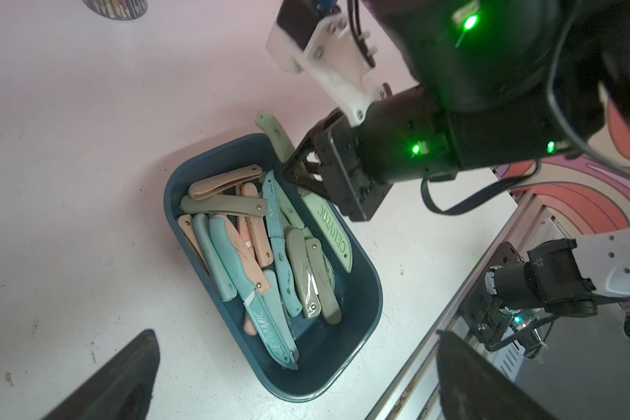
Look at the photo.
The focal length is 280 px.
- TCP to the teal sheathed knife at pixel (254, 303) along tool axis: 0.149 m.
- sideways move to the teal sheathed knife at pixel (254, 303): 0.040 m to the left.
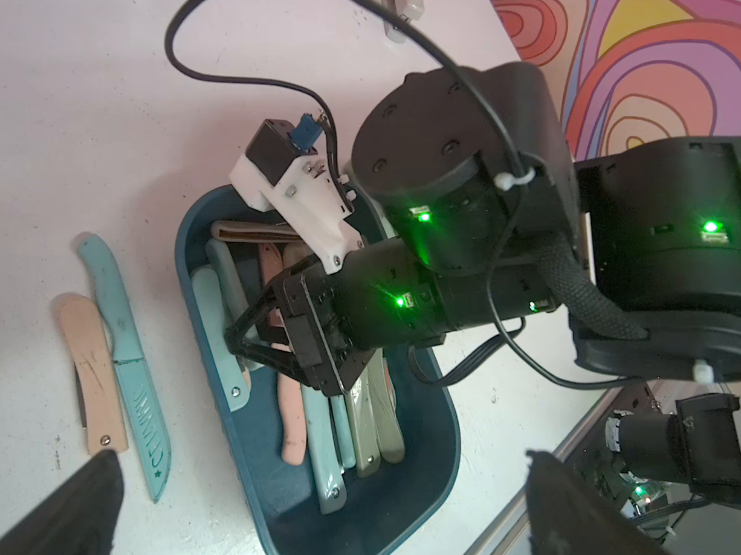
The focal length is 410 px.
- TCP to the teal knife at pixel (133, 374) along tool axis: 0.138 m.
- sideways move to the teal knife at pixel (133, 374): 0.120 m to the left.
